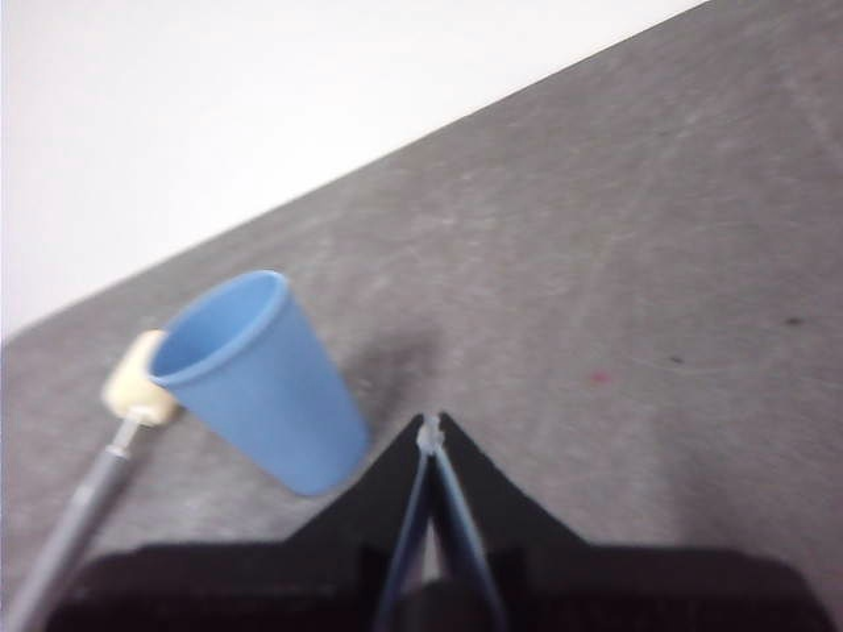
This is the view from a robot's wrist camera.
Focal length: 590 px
The along-axis distance from the fingertips to the cup works out to thirteen centimetres.
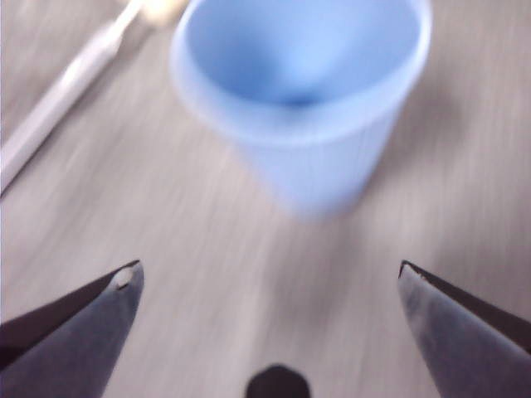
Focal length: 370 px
The along-axis distance from the fingertips to the brush handle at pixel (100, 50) works out to eighteen centimetres.
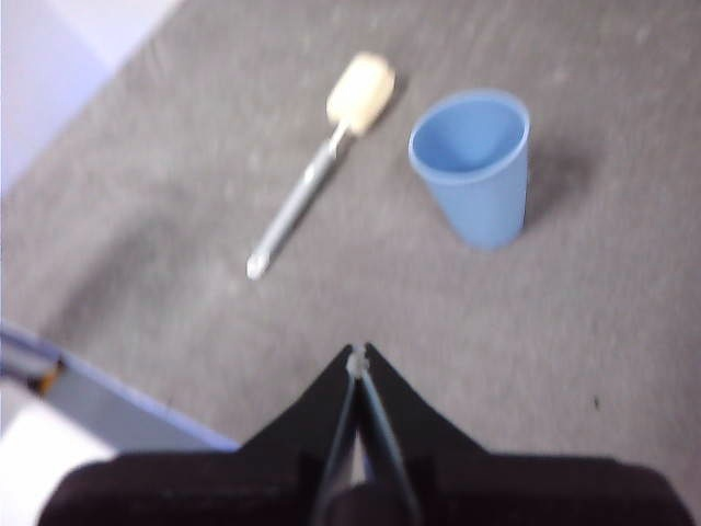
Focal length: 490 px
The along-axis distance from the fingertips to the cup works out to twenty-eight centimetres.
